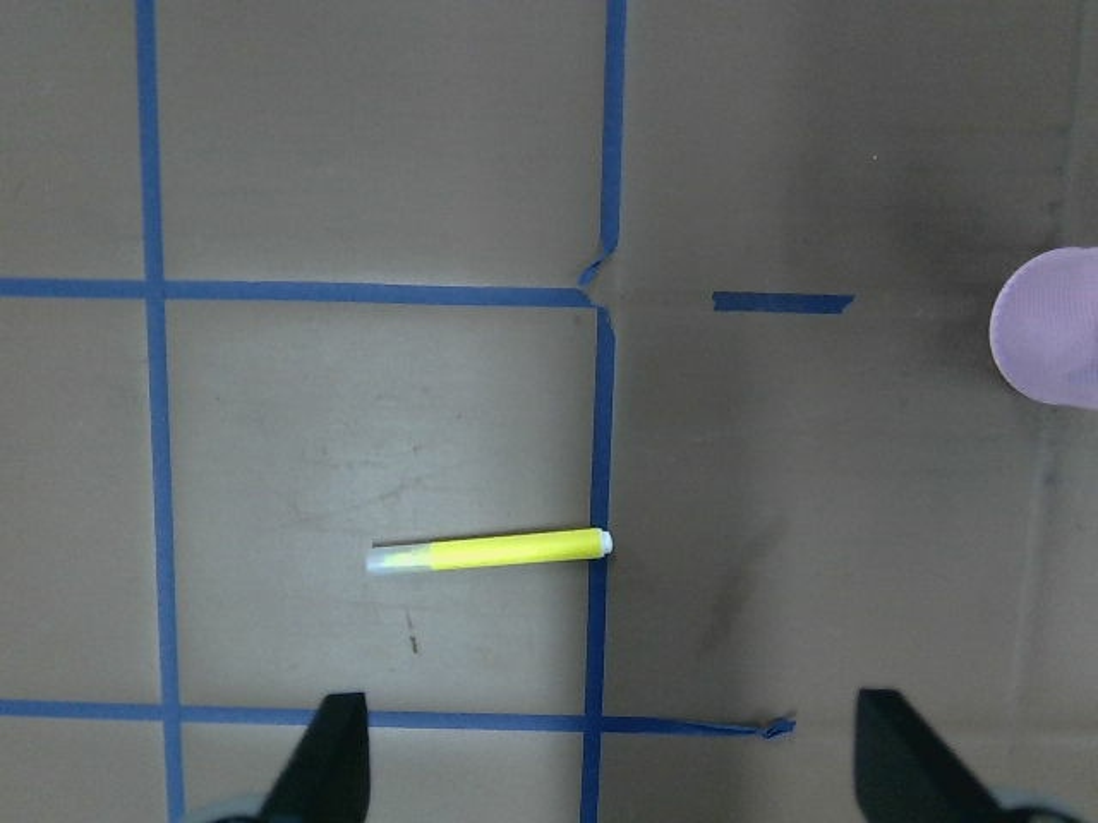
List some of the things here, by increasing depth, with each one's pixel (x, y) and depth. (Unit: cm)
- light purple cup: [1043, 323]; 39.3 cm
- blue tape: [615, 66]; 40.4 cm
- blue tape: [144, 78]; 40.6 cm
- blue tape: [723, 300]; 41.8 cm
- blue tape: [440, 295]; 41.9 cm
- blue tape: [9, 287]; 41.9 cm
- yellow highlighter pen: [587, 542]; 42.1 cm
- blue tape: [606, 342]; 42.1 cm
- blue tape: [640, 726]; 44.8 cm
- blue tape: [69, 710]; 45.0 cm

